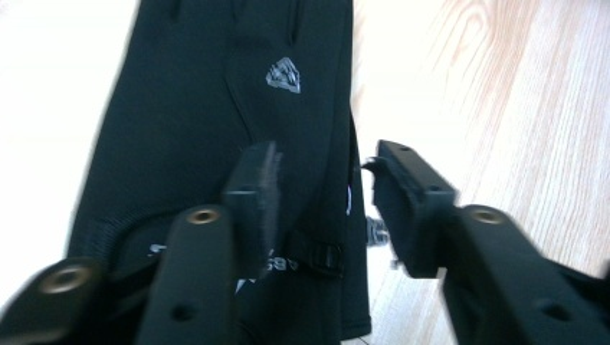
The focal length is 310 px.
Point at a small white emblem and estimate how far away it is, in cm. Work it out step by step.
Location: (282, 78)
Opposite edges: (266, 75), (298, 75)
Span in the image = 298 - 266 = 32 px
Actual span ≈ 1.5 cm
Distance = focal length * actual span / span in the image = 310 * 1.5 / 32 = 14.5 cm
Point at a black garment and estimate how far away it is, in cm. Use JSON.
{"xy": [205, 101], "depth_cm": 14.6}
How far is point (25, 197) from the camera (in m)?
0.128
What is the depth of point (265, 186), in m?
0.082
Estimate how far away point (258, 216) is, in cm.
7.7
